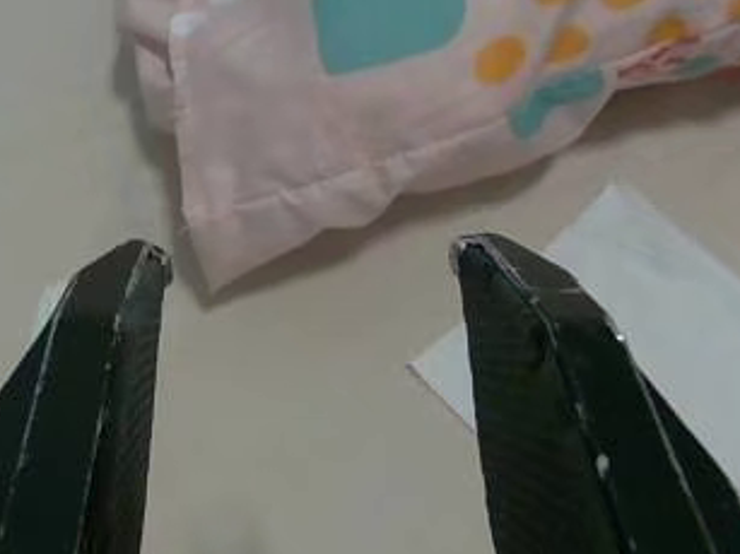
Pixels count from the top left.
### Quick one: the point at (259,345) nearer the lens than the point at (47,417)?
No.

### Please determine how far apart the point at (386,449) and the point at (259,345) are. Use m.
About 0.060 metres.

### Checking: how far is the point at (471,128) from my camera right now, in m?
About 0.321 metres.

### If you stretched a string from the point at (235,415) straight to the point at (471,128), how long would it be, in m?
About 0.132 metres.

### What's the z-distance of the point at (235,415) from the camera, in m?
About 0.358 metres.

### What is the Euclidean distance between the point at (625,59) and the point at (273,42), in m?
About 0.116 metres.

